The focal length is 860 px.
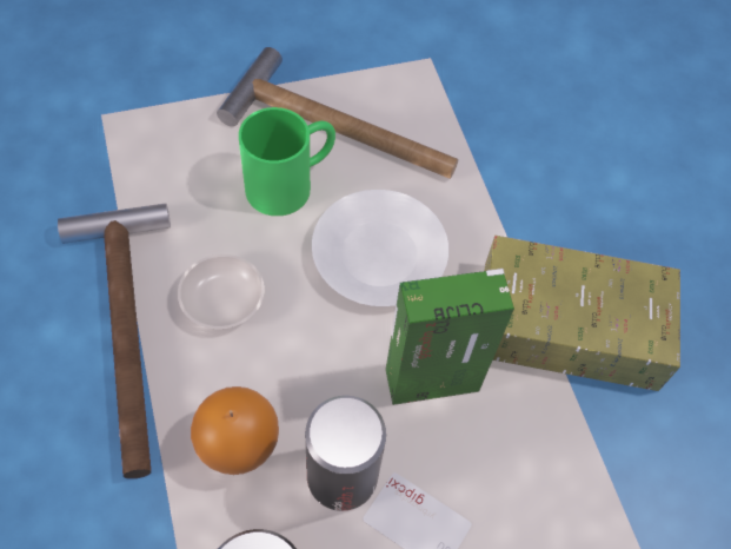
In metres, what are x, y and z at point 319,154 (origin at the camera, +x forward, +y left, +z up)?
(0.951, 0.051, 0.132)

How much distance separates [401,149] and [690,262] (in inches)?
13.52

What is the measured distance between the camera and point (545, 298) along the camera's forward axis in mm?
837

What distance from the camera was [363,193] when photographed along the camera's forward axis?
3.085 ft

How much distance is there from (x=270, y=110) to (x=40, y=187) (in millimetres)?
270

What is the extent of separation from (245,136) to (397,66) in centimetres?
25.7

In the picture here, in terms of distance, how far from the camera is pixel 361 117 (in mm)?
1019

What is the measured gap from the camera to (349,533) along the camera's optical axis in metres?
0.777

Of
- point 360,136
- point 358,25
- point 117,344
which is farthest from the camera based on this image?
point 358,25

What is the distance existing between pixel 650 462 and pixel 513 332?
0.183m

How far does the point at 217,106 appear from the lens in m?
1.016

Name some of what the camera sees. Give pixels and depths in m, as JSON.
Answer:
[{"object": "card", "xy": [417, 522], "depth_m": 0.784}, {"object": "hammer", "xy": [318, 111], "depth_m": 0.989}, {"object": "can", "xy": [344, 451], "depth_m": 0.689}, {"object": "box", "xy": [446, 335], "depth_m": 0.719}]

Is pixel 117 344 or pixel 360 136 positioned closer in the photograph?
pixel 117 344

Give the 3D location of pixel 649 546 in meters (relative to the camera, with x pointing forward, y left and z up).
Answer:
(0.783, -0.260, -0.249)

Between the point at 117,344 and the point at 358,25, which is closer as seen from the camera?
the point at 117,344

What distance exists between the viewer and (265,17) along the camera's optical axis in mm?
1093

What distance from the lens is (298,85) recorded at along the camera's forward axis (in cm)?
103.9

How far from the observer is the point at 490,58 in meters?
1.078
